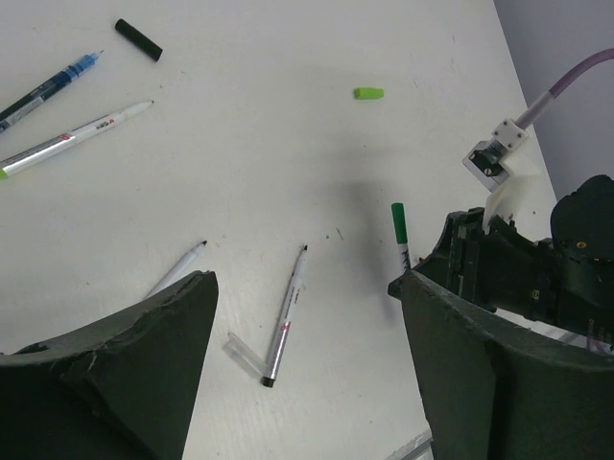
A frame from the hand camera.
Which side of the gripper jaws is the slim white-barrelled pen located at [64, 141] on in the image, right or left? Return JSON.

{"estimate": "left"}

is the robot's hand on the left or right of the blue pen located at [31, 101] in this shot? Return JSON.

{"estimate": "right"}

